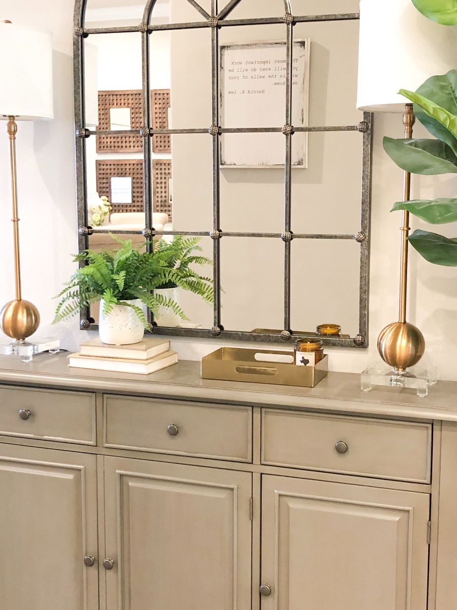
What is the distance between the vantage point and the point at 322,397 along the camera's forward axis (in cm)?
186

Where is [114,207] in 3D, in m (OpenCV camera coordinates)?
(-0.34, -0.29, 2.38)

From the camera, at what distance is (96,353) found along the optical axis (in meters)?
2.17

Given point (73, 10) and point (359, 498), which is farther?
point (73, 10)

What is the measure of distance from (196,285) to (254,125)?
47cm

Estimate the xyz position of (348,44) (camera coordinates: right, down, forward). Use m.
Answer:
(0.32, -0.69, 2.08)

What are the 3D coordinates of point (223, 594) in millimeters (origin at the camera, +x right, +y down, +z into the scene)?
(-11, 736, 2021)

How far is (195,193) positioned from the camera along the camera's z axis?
228 centimetres

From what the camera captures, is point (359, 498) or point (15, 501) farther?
point (15, 501)

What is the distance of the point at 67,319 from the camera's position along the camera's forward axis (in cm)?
250

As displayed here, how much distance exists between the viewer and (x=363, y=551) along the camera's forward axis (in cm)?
187

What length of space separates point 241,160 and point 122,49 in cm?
49

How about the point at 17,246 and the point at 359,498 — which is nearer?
the point at 359,498

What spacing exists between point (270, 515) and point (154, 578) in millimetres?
385

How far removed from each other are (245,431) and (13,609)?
910 mm

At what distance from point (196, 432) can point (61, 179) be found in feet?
3.10

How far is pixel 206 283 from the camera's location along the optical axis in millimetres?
2231

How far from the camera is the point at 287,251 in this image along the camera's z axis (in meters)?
2.19

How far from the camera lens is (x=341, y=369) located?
2.18 m

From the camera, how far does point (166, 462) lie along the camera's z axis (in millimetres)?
2053

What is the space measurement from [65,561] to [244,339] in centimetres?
78
